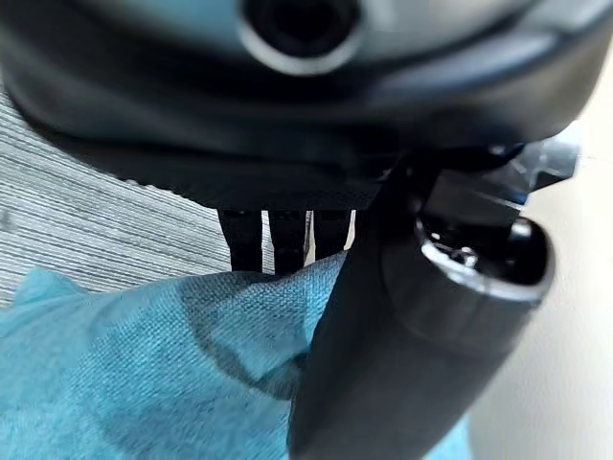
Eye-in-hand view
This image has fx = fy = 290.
**Point (341, 293) further away than point (431, 315)?**
yes

**Looking at this photo, what's the depth of point (44, 121)? Roughly is fine.**
6 centimeters

**whether point (99, 379) is farther from the viewer than point (555, 29)**
yes

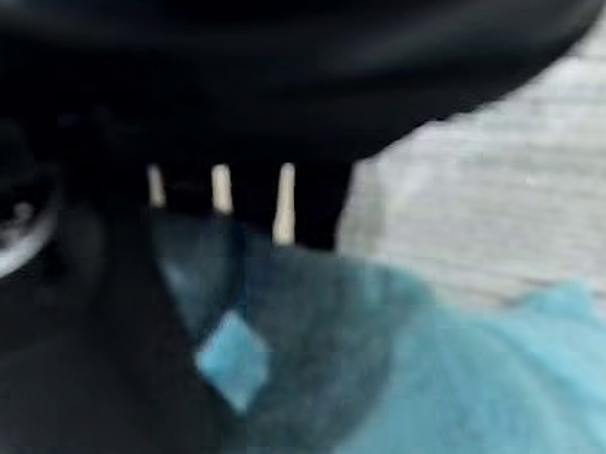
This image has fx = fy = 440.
**Point (110, 391) further away than point (454, 188)?**
no

**Looking at this photo, what's the depth of point (441, 151)? Roughly is fine.**
41 centimeters

**whether point (175, 331) is farther from the viewer than point (569, 161)**
no

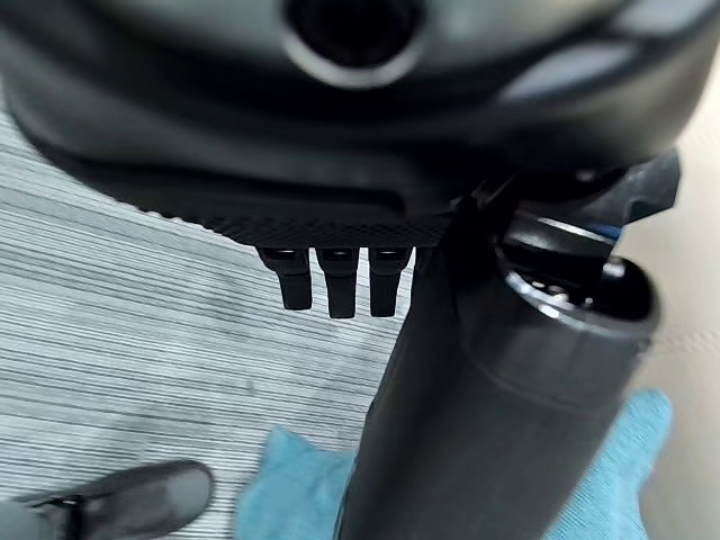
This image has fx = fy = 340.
**Looking at this photo, what's the depth of point (668, 159)? Roughly is fine.**
6 centimeters

**whether point (595, 179) is farther from the viewer than point (66, 403)**
no

